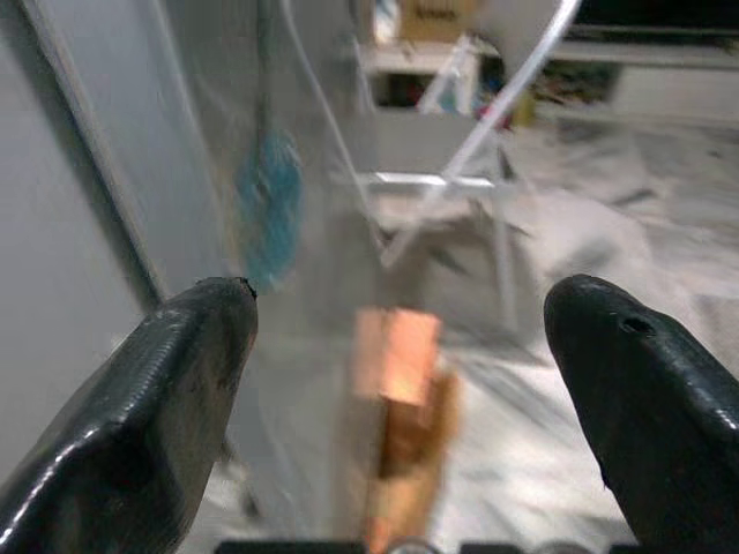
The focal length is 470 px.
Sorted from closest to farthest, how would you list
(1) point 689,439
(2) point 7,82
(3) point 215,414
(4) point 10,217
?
1. (1) point 689,439
2. (3) point 215,414
3. (2) point 7,82
4. (4) point 10,217

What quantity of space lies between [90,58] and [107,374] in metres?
0.10

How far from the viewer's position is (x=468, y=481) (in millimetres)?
824

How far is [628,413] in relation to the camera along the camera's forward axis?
2.87 inches

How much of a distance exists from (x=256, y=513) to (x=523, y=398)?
762 mm

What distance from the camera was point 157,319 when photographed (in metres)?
0.07

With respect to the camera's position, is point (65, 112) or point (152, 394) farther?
point (65, 112)

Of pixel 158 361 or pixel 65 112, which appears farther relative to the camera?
pixel 65 112

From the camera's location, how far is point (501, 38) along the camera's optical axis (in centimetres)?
85.5

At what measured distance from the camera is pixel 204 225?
17.4cm

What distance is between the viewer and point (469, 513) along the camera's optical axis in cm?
78.6

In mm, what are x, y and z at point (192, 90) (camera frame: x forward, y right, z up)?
(159, -63, 64)

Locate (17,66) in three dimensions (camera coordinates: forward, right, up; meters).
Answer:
(0.126, -0.096, 0.057)

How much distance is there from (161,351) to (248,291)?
37mm

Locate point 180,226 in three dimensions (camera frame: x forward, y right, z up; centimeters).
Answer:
(16.7, -7.0, 1.8)

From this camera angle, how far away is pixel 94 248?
0.544ft

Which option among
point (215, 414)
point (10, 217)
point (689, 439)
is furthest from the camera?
point (10, 217)

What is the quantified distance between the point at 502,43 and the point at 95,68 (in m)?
0.87

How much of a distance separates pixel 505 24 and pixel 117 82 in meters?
0.89

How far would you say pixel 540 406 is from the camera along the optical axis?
0.93 m

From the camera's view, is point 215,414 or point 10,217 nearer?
point 215,414

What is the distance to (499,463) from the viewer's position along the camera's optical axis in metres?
0.85

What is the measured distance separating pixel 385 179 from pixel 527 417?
21.13 inches
